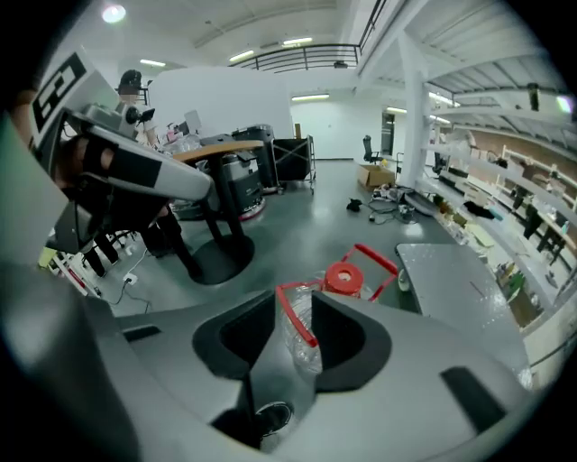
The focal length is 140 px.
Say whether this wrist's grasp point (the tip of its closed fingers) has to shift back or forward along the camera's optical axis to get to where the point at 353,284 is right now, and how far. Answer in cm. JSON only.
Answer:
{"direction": "forward", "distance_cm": 8.2}

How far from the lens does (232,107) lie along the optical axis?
202.3cm

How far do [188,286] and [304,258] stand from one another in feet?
2.821

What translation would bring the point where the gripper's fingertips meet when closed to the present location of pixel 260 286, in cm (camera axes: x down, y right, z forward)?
(31.9, -17.4, 67.0)

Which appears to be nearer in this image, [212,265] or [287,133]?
[212,265]

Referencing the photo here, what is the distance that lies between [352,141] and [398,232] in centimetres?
479.9

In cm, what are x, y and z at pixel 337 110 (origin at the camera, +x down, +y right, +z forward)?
(-406.2, 169.0, 381.0)

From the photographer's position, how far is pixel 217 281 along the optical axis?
0.814 meters

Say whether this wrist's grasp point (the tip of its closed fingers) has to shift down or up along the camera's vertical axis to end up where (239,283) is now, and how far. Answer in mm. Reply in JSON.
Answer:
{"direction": "down", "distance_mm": 322}

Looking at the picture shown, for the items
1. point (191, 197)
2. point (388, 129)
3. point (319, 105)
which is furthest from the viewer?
point (388, 129)

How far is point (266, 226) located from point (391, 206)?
1436mm

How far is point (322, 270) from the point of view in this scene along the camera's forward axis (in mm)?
818

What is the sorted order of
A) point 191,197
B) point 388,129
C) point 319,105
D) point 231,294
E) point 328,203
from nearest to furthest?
point 191,197, point 231,294, point 328,203, point 319,105, point 388,129

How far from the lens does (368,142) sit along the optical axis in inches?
137.51

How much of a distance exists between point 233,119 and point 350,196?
2.593m

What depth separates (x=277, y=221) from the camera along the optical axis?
4.526 feet

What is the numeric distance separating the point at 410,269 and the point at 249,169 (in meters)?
1.581

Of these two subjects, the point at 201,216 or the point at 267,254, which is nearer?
the point at 267,254

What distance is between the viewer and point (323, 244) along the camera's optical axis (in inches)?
40.06

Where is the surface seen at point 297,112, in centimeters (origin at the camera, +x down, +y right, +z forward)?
(-414.0, 26.5, 412.9)

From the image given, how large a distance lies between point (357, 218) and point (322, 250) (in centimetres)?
56.9

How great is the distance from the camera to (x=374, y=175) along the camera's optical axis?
64.92 inches

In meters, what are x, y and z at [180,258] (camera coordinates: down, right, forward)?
(0.226, -0.744, 0.768)

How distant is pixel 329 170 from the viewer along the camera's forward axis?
10.458ft

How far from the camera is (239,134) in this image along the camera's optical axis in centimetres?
165.7

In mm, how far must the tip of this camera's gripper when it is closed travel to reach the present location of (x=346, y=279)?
140

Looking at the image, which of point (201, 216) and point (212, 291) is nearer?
point (212, 291)
